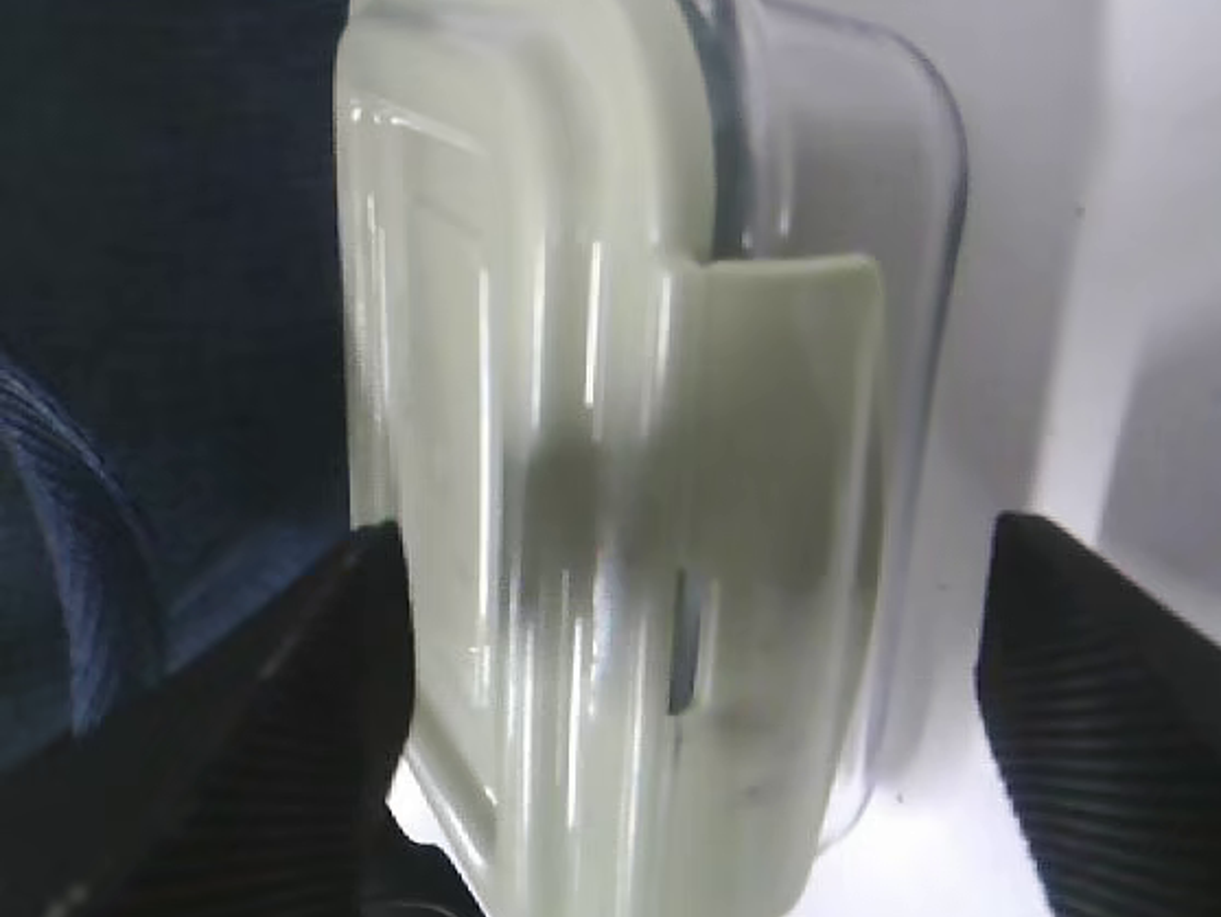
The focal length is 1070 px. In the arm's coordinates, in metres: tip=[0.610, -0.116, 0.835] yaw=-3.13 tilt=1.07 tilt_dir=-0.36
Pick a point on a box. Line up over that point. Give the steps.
Box: at (591, 423)
Where the gripper would land: (694, 586)
Gap right in the picture: about -0.001 m
Gap up in the picture: about 0.019 m
Picture right, in the arm's axes = (cos(yaw), sin(yaw)) = (cos(-3.13), sin(-3.13)) = (-1.000, -0.012)
Picture up, in the arm's axes = (-sin(yaw), cos(yaw)) = (0.012, -1.000)
Move = gap right * picture right + gap up * picture up = -0.001 * (-1.000, -0.012) + 0.019 * (0.012, -1.000) = (0.001, -0.019) m
Target = tip + move = (0.610, -0.116) + (0.001, -0.019) = (0.611, -0.135) m
Distance to move = sqrt(0.001^2 + (-0.019)^2) = 0.019 m
Already lined up (within 0.02 m)? 0.019 < 0.02, so yes
